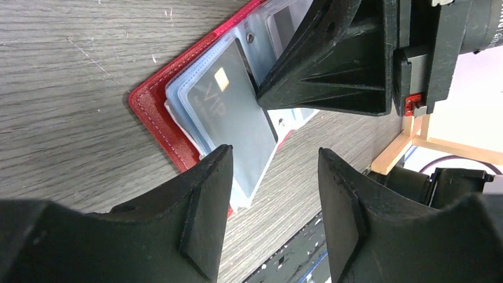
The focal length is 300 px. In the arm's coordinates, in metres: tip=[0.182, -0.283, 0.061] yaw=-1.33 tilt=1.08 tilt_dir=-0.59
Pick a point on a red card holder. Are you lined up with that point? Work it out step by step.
Red card holder: at (148, 95)
Where the gripper would land if lowered straight down: (222, 139)
Gap right in the image ≈ -0.036 m
Gap up in the image ≈ 0.028 m
Image right, in the arm's axes = (cos(yaw), sin(yaw)) = (cos(-1.33), sin(-1.33)) = (0.238, -0.971)
Image up, in the arm's axes = (-sin(yaw), cos(yaw)) = (0.971, 0.238)
Move = gap right * image right + gap up * image up = -0.036 * (0.238, -0.971) + 0.028 * (0.971, 0.238) = (0.019, 0.042) m
Goal = tip + move = (0.182, -0.283) + (0.019, 0.042) = (0.201, -0.241) m
Length of the move = sqrt(0.019^2 + 0.042^2) = 0.046 m
Lined up (within 0.02 m)? 0.046 >= 0.02, so no
